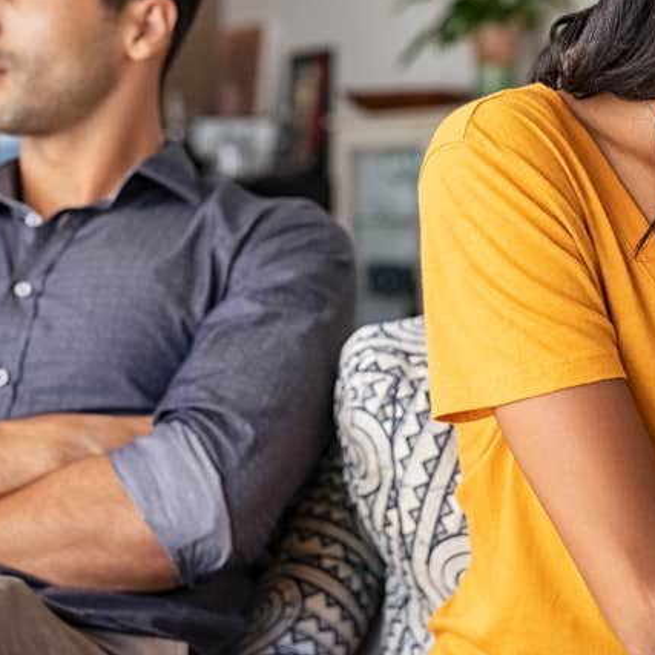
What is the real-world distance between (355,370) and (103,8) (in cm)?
61

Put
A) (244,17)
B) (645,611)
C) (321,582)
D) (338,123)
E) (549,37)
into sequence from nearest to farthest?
1. (645,611)
2. (549,37)
3. (321,582)
4. (338,123)
5. (244,17)

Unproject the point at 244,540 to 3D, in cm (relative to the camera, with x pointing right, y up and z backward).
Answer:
(-8, -19, -173)

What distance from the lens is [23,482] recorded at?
5.74ft

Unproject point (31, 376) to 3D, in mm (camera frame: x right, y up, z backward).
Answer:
(-296, -49, -1890)

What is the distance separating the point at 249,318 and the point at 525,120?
1.64 feet

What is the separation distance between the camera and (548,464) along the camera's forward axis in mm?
1288

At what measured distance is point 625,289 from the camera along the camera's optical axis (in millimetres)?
1353

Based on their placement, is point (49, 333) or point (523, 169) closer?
point (523, 169)

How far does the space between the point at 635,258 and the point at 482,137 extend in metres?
0.14

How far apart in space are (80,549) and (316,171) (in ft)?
15.7

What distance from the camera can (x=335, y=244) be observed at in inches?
74.9

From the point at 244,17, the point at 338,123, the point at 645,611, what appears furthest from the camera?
the point at 244,17

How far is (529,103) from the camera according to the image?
139 cm

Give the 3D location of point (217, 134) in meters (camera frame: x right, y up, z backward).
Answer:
(-0.39, 0.69, -6.63)

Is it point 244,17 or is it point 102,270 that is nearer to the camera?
point 102,270

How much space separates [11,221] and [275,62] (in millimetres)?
5101

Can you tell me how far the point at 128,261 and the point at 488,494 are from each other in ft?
2.08

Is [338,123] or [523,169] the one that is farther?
[338,123]

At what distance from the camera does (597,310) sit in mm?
1326

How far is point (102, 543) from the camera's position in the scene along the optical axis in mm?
1697

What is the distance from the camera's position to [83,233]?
197cm

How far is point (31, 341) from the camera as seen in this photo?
1.90 meters
